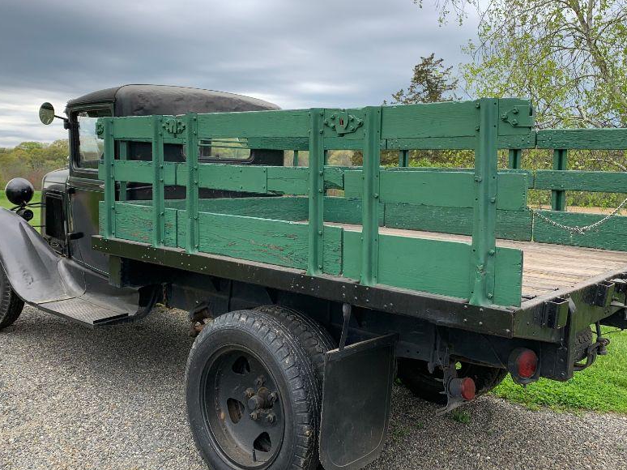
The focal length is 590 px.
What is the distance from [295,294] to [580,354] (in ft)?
4.85

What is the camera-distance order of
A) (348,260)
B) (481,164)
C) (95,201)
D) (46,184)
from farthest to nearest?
(46,184), (95,201), (348,260), (481,164)

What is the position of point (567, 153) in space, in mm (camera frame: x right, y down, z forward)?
(1944, -623, 4460)

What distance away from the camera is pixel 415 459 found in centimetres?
345

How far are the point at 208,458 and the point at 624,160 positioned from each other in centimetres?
949

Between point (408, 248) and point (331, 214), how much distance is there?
2.53 meters

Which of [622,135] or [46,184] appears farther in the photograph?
[46,184]

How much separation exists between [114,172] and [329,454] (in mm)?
2331

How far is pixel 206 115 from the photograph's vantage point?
336 centimetres

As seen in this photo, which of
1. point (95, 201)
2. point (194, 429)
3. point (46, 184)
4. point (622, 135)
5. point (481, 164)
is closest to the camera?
point (481, 164)

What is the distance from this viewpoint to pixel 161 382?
4.63 metres

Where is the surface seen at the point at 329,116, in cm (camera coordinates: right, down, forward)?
(7, -54, 271)

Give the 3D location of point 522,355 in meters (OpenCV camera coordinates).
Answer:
(0.88, 0.51, 2.47)

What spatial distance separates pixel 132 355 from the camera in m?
5.25

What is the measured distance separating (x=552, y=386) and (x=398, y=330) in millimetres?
2332

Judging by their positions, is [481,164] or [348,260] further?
[348,260]

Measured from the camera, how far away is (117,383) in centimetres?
459

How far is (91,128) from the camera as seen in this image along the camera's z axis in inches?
198

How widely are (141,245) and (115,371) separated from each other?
163cm

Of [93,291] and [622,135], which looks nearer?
[622,135]

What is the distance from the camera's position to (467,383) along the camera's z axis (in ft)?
8.88

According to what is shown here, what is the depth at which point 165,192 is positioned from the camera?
487 cm

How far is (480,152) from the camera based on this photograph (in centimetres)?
220
